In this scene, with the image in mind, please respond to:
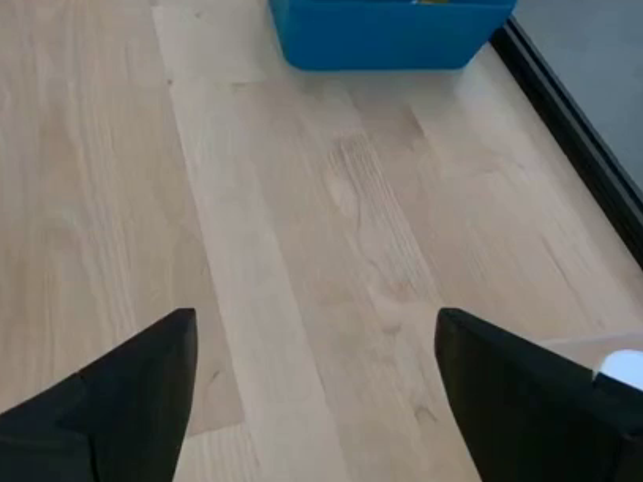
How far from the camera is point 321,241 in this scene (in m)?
0.336

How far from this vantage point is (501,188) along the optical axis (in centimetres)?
39.6

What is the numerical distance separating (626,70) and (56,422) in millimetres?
2369

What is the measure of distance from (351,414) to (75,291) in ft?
0.560

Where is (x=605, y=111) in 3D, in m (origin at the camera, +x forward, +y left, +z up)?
(1.862, -0.968, 0.445)

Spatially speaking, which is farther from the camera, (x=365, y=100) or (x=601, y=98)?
(x=601, y=98)

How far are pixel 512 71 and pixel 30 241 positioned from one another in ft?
1.356

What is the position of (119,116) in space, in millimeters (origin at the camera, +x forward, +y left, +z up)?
(352, 145, 89)

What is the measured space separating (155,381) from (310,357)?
22.4 cm

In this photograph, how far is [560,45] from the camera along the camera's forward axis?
6.635ft

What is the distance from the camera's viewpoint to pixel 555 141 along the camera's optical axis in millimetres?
436

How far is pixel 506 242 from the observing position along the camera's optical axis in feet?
1.214

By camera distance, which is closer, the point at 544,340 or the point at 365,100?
the point at 544,340

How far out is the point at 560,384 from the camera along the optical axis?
0.240 feet

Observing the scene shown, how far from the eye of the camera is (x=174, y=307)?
290 millimetres

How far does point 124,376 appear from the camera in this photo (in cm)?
7.0

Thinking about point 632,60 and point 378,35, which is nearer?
point 378,35
